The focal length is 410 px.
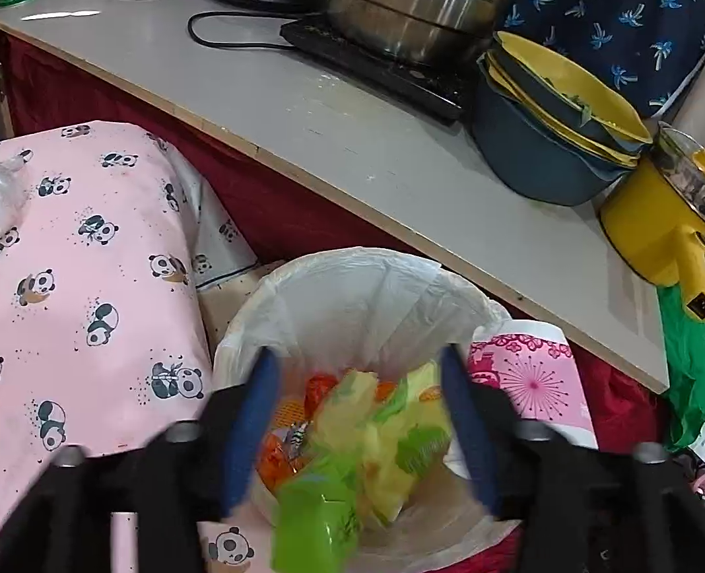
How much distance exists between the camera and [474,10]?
414 mm

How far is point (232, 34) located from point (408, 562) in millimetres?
649

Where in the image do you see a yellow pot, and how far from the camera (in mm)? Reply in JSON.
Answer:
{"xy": [680, 228], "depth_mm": 355}

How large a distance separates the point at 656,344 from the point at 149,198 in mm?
542

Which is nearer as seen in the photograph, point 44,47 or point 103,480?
point 103,480

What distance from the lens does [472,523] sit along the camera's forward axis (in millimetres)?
240

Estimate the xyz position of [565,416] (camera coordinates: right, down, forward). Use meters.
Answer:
(0.100, 0.064, 0.167)

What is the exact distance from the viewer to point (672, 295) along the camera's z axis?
1.655 ft

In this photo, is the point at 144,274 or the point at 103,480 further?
the point at 144,274

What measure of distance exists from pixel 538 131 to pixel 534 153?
34 millimetres

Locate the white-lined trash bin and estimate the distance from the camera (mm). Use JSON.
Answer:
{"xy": [356, 281], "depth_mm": 354}

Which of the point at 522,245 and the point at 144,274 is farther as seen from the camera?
the point at 522,245

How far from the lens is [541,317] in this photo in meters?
0.346

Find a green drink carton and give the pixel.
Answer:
(313, 535)

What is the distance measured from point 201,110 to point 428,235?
26.2 cm

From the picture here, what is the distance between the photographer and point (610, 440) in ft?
1.874

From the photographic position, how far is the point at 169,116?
40.1cm

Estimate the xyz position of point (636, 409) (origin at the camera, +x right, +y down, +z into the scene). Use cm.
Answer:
(45.7, 21.3, 52.3)

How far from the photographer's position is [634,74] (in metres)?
0.510

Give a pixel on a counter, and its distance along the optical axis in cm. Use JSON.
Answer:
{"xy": [356, 136], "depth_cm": 41.6}

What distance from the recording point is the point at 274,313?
0.311 m
